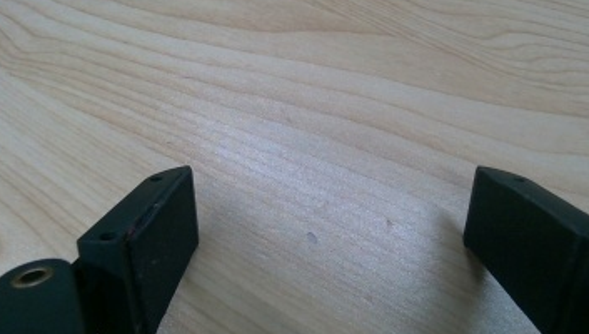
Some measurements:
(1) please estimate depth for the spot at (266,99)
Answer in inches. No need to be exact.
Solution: roughly 5 inches
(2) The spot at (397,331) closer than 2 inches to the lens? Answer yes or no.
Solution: no
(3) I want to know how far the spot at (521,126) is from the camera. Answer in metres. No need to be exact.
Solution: roughly 0.12 metres
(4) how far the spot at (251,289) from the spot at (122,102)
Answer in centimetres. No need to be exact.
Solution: roughly 8 centimetres
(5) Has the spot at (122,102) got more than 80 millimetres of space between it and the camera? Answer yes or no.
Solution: yes
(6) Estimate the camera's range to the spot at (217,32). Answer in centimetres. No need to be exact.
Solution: roughly 14 centimetres
